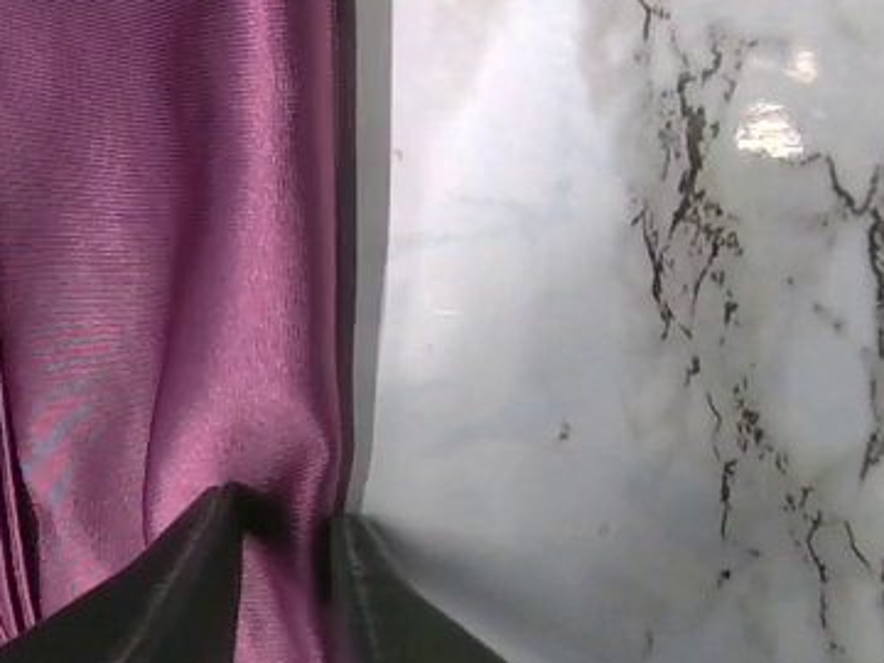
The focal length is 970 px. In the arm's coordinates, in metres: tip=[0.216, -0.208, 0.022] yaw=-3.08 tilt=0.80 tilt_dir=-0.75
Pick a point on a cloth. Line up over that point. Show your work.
Cloth: at (25, 175)
Going straight down, the gripper lands at: (285, 527)
Gap right in the image ≈ -0.055 m
Gap up in the image ≈ 0.051 m
Image right, in the arm's axes = (cos(yaw), sin(yaw)) = (cos(-3.08), sin(-3.08)) = (-0.998, -0.062)
Image up, in the arm's axes = (-sin(yaw), cos(yaw)) = (0.062, -0.998)
Move = gap right · image right + gap up · image up = -0.055 · (-0.998, -0.062) + 0.051 · (0.062, -0.998) = (0.058, -0.047) m
Goal = tip + move = (0.216, -0.208) + (0.058, -0.047) = (0.274, -0.255) m
Length of the move = √(0.058² + (-0.047)²) = 0.075 m
Lined up before moving (within 0.02 m)? 0.075 ≥ 0.02, so no
